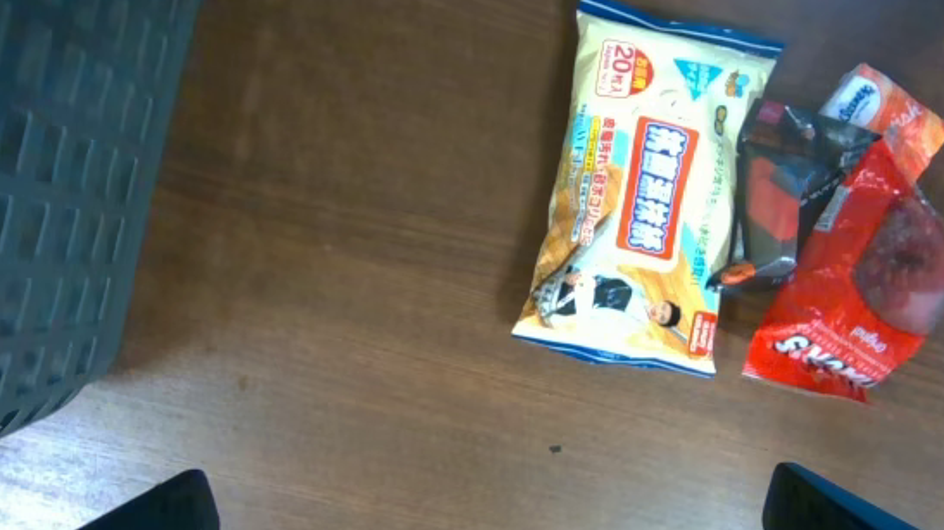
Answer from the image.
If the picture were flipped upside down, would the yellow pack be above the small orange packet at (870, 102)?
yes
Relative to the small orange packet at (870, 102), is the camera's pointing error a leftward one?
yes
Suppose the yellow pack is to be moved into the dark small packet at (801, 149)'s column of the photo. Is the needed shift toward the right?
yes
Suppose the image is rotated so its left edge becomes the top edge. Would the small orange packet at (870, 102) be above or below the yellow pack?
below
